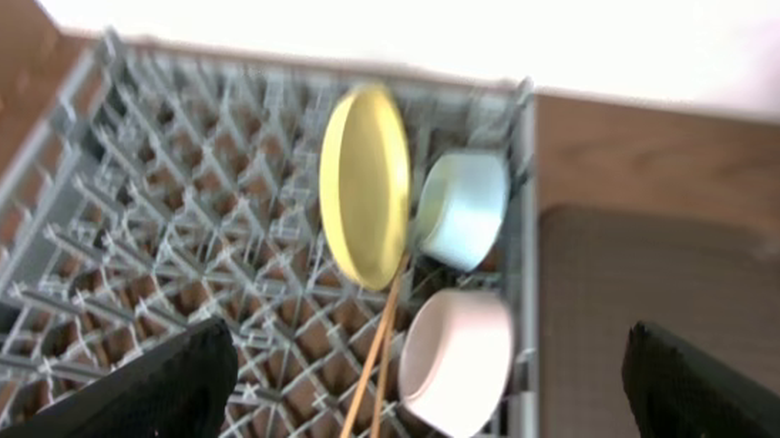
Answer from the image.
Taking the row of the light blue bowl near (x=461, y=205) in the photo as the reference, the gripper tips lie below it.
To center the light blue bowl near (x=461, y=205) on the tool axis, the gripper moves 33 millimeters right and 122 millimeters down.
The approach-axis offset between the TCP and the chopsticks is 251 millimeters.
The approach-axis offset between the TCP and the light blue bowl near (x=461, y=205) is 282 millimeters.
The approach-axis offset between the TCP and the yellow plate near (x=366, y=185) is 318 millimeters.
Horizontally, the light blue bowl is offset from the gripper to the right.
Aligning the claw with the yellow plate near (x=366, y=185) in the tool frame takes 54 millimeters left and 121 millimeters down.
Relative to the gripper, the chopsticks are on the left.
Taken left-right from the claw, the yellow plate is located 54 millimeters left.
